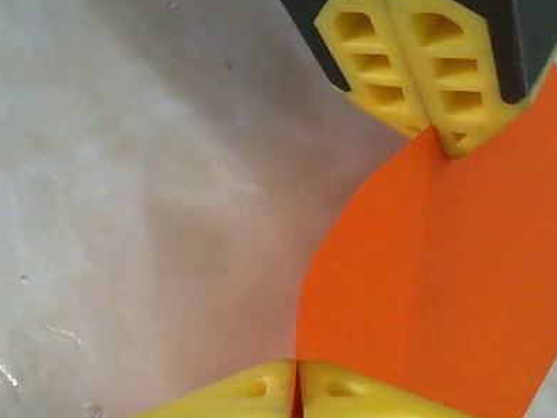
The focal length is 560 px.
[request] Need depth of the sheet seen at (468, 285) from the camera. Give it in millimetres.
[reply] About 159 mm from the camera.
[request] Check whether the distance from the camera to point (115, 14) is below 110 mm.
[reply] No
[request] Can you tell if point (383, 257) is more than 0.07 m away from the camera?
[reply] Yes
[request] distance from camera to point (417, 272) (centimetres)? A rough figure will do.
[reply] I'd estimate 15 cm.
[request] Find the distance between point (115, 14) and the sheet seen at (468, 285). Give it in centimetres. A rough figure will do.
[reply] Approximately 13 cm.
